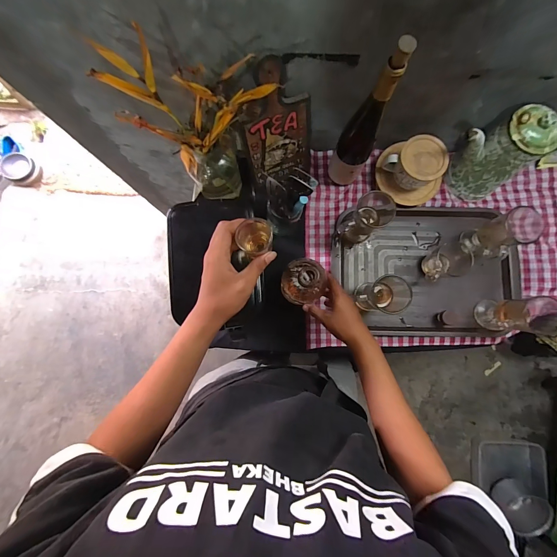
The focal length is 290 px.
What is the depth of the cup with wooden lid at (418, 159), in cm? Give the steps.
Edges: (395, 182), (444, 143)
Real size: about 13.7 cm
Apparent size = sqrt((444 - 395)^2 + (182 - 143)^2) = 63 px
Distance from the camera = focal length * real size / apparent size = 290 * 13.7 / 63 = 63.1 cm
